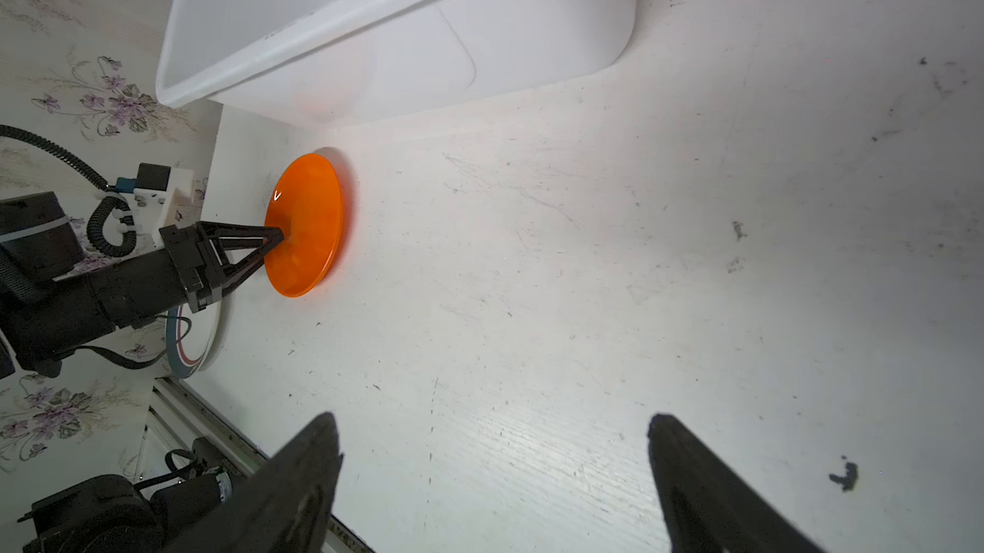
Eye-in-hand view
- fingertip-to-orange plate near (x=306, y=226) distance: 40 centimeters
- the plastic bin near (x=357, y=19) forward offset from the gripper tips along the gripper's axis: 13 centimeters
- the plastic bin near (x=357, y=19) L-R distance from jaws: 6 centimeters left
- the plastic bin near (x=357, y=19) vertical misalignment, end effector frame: 9 centimeters up
